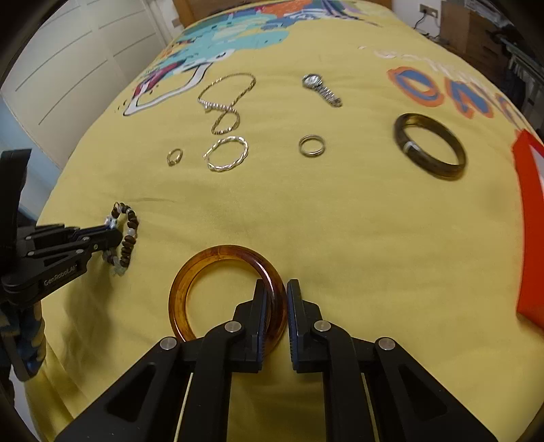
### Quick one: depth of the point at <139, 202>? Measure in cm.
17.4

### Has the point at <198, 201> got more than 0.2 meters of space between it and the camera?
no

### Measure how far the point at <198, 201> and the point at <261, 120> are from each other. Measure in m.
0.097

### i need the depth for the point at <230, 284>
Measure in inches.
4.8

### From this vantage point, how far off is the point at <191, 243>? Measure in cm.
14.1

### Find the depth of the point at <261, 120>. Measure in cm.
18.0

